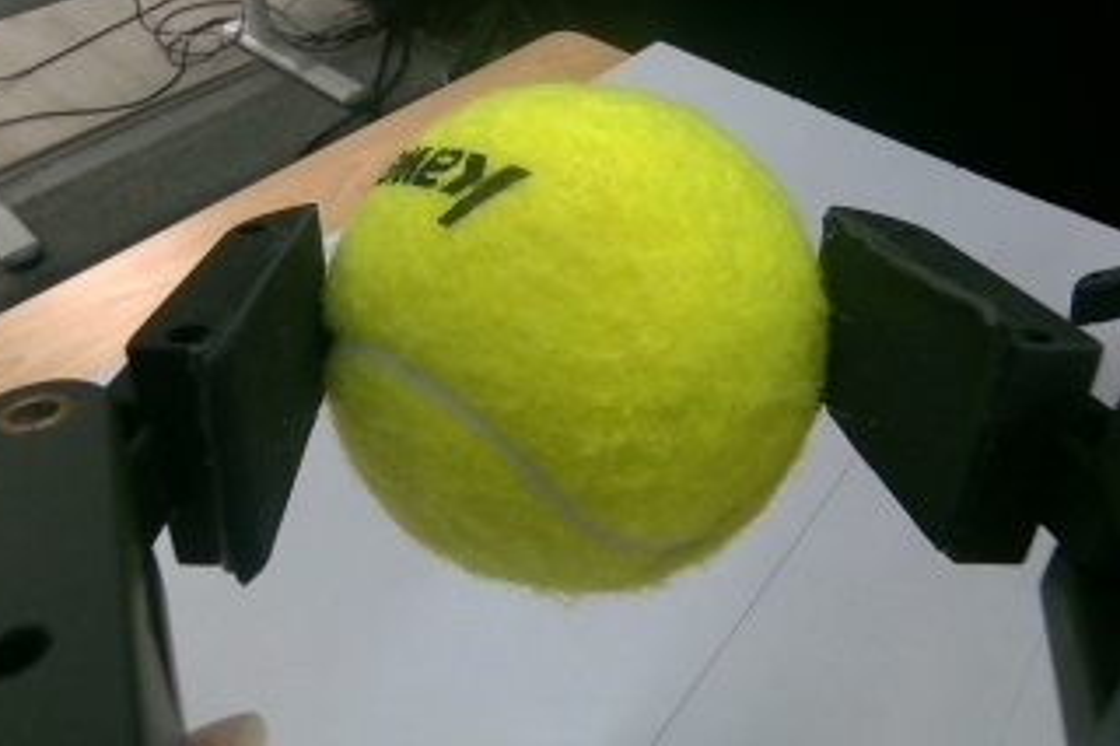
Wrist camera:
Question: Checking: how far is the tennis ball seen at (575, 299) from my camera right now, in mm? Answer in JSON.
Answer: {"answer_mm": 67}

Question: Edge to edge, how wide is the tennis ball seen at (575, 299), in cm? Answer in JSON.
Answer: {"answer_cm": 5.3}

